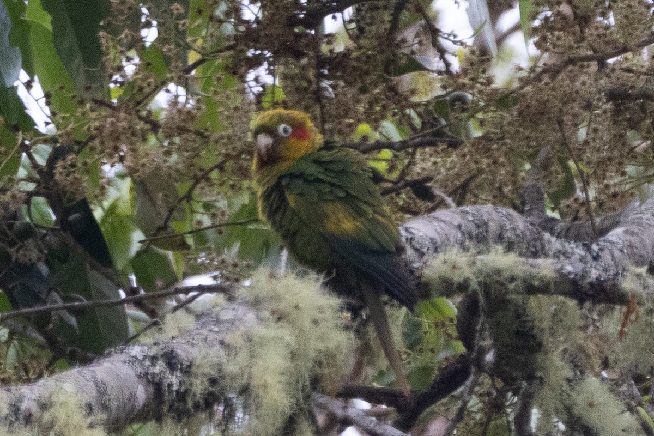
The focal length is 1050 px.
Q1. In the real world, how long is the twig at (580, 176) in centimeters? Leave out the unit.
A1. 8.9

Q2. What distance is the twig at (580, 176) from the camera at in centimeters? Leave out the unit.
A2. 75.0

